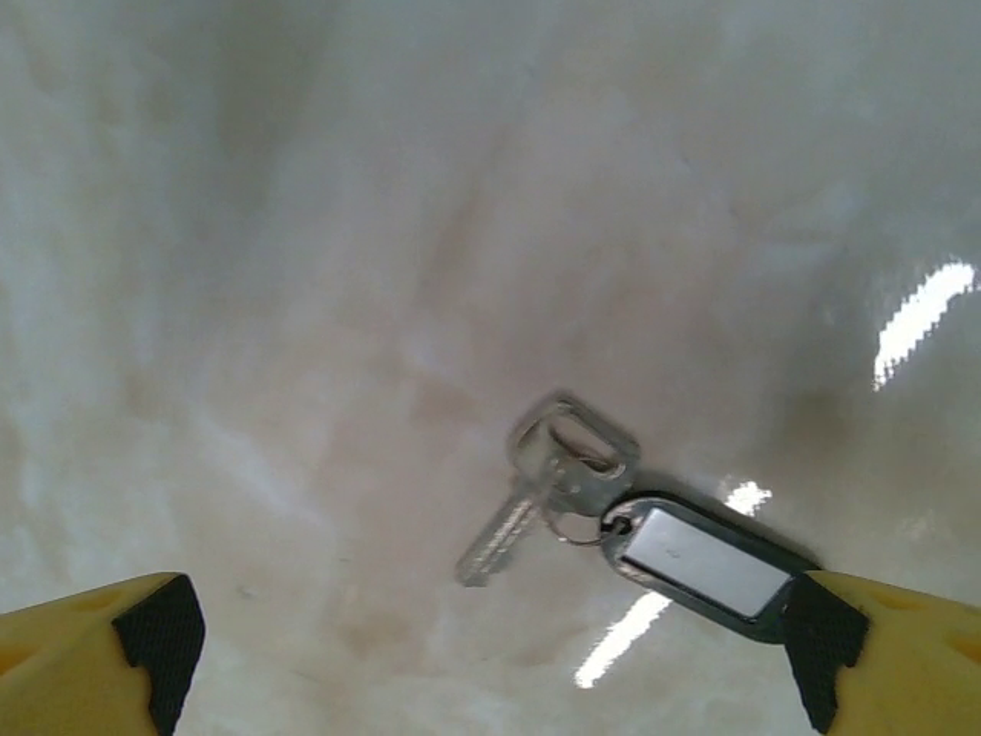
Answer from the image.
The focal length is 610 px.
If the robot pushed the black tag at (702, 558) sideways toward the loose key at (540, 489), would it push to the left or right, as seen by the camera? left
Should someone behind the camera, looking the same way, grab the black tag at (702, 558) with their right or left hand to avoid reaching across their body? right
